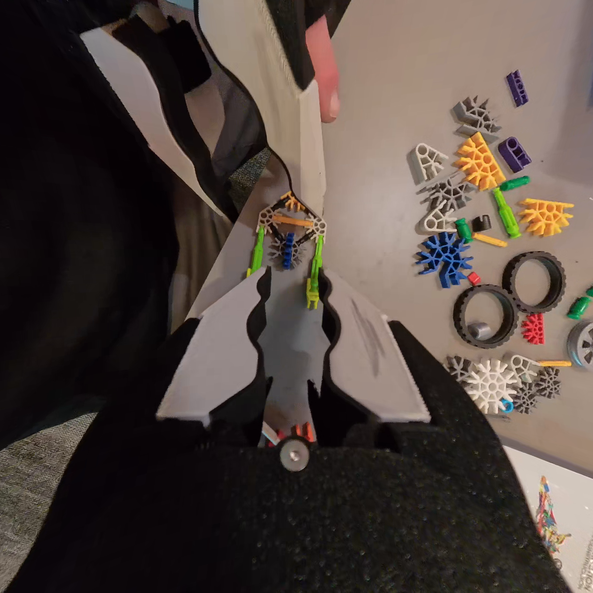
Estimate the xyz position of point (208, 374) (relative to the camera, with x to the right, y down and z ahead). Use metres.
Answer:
(-0.026, 0.023, 0.073)

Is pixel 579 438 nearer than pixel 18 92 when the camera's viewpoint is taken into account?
No

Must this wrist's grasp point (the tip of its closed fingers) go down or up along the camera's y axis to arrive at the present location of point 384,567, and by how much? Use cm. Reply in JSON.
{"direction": "down", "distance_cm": 5.7}

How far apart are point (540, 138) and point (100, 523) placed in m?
0.29

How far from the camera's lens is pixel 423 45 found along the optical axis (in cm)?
16.9

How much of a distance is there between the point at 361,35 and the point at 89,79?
0.537 feet

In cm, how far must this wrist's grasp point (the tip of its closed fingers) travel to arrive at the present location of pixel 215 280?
5.3

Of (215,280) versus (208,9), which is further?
(215,280)

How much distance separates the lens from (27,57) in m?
0.13

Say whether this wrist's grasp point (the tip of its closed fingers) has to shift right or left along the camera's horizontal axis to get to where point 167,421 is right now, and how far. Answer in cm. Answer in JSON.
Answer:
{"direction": "left", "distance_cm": 3.2}

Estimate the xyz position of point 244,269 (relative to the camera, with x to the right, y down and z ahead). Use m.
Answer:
(-0.034, -0.017, 0.161)

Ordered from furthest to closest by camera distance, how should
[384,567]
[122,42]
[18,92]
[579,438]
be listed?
1. [579,438]
2. [18,92]
3. [122,42]
4. [384,567]

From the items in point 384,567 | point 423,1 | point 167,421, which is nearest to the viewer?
point 384,567

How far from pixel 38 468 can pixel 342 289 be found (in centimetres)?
125.7

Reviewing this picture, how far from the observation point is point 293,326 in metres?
0.17

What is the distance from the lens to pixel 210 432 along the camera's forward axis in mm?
63

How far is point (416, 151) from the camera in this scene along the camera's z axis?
0.538 ft

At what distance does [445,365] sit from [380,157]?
151 millimetres

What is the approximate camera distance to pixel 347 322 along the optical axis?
9.4 cm

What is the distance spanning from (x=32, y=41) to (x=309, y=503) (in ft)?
0.79

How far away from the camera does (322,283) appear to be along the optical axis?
12.9 centimetres

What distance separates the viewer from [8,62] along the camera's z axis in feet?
0.40

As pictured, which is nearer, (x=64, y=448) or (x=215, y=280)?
(x=215, y=280)

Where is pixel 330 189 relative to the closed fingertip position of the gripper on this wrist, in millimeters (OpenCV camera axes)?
(22, -56, 13)

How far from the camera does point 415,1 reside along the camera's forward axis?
167 mm

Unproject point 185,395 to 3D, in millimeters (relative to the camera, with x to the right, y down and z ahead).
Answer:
(-30, 27, 67)

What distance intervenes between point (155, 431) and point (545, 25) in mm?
330
